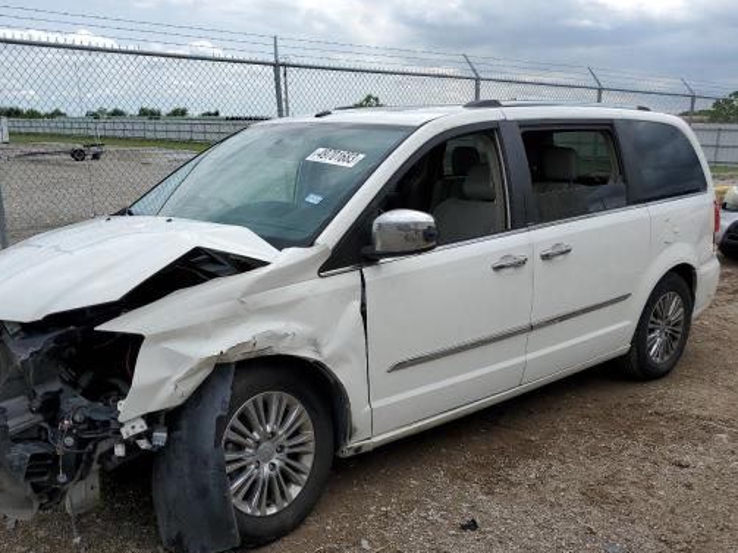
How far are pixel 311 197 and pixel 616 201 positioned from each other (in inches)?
86.4

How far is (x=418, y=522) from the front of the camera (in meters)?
3.61

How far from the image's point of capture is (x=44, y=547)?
3.35 metres

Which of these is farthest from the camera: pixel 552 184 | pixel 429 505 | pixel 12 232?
pixel 12 232

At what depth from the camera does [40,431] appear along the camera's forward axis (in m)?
2.92

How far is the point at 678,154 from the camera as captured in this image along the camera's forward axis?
559cm

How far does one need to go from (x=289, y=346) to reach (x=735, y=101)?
1794 centimetres

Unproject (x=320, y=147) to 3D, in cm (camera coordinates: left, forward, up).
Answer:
(25, 411, 67)

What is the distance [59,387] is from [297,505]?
116 centimetres

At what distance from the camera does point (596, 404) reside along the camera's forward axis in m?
5.19

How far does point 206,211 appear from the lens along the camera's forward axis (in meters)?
3.98

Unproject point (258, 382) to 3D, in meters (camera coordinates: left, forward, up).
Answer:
(0.45, 3.23, -0.43)

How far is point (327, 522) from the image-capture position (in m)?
3.58

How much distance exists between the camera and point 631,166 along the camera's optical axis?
5176 mm

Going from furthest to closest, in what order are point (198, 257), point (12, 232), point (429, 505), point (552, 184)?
point (12, 232)
point (552, 184)
point (429, 505)
point (198, 257)

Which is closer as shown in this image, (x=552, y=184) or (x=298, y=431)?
(x=298, y=431)

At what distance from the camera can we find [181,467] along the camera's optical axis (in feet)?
10.0

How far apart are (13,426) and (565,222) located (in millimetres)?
3101

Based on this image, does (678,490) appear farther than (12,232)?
No

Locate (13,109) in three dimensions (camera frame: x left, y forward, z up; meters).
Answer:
(3.59, 7.90, 1.69)

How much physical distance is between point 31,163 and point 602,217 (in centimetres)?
2144

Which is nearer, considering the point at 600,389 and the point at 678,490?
the point at 678,490

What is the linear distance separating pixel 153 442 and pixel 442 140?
2.09 meters
